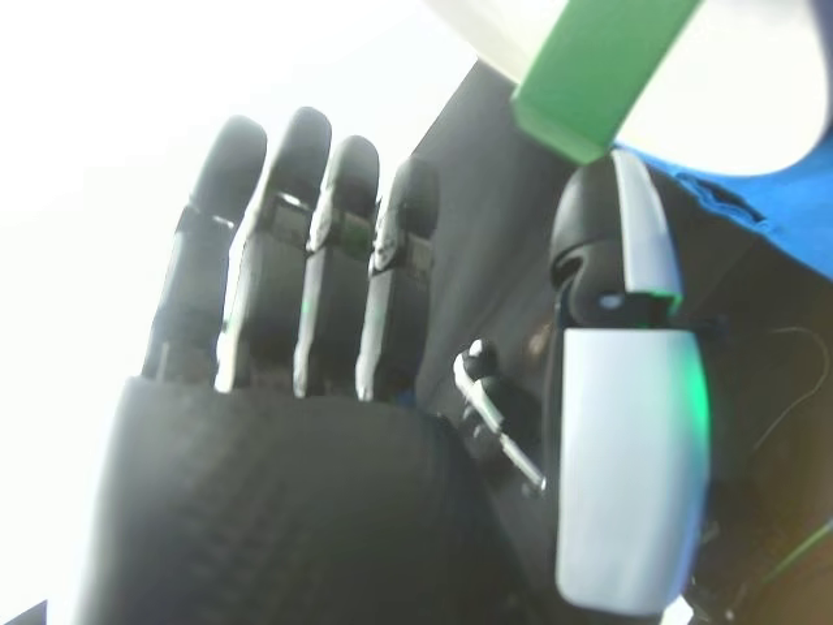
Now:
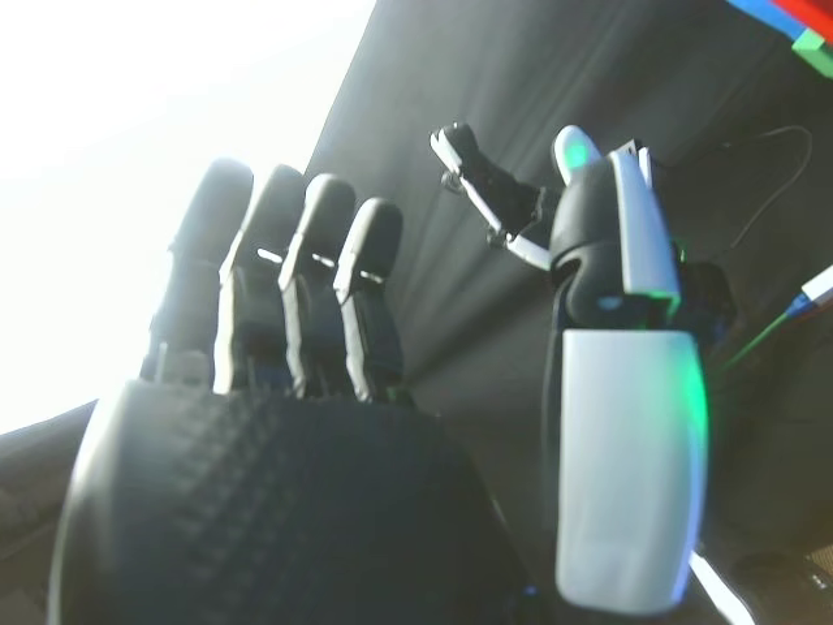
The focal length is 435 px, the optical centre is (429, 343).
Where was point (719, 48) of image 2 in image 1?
[719, 253]
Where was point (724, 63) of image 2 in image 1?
[725, 266]
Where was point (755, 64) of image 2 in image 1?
[755, 270]
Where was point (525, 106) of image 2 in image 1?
[527, 285]
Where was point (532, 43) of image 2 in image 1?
[536, 230]
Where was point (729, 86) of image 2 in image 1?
[731, 287]
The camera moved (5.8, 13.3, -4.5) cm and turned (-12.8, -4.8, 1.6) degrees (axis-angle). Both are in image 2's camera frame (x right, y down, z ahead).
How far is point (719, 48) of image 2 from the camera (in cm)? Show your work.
In image 1: (719, 253)
Lens distortion: too large to triangulate
Estimated depth ≈ 56.4 cm
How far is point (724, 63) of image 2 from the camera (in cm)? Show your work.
In image 1: (725, 266)
Lens distortion: too large to triangulate
Estimated depth ≈ 56.7 cm
